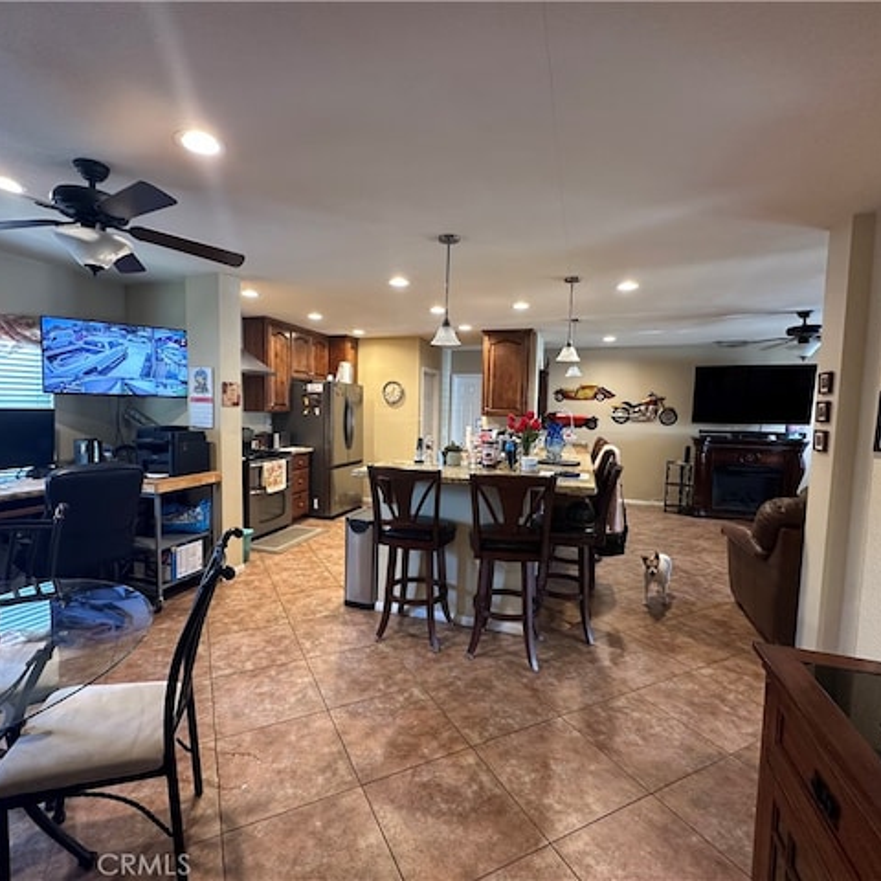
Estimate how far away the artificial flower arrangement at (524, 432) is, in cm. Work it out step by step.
Edge pixels: (526, 411), (526, 455)
Physical size ≈ 34.4 cm
Size in pixels = 455 − 411 = 44 px
Focal length ≈ 490 px
Distance = focal length × physical size ÷ size in pixels = 490 × 34.4 ÷ 44 = 383.1 cm
